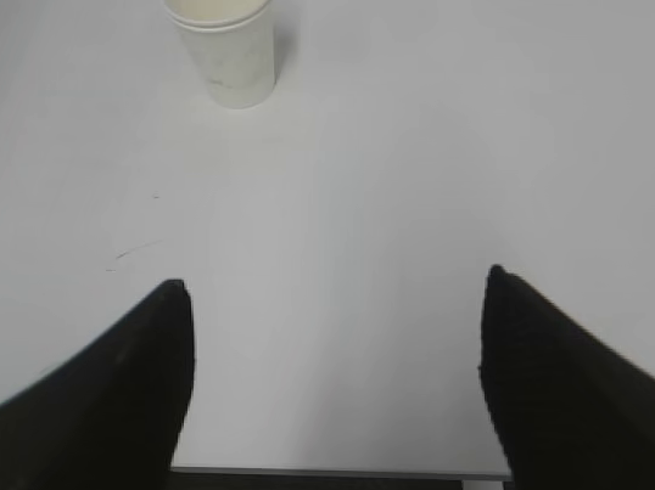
In the wrist camera view, aligning the jaws with the paper cup at 223,28 takes a move of 65 mm to the left and 9 mm up.
The remaining forward travel before the fingers are even with the paper cup at 223,28 is 283 mm.
